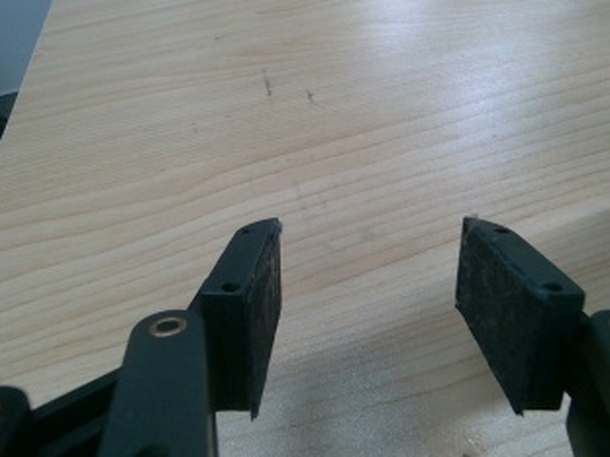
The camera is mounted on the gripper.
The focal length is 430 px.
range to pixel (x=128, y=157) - 22 cm
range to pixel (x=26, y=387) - 14 cm
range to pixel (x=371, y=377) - 13 cm
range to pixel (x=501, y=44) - 24 cm
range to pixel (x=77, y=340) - 15 cm
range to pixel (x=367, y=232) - 17 cm
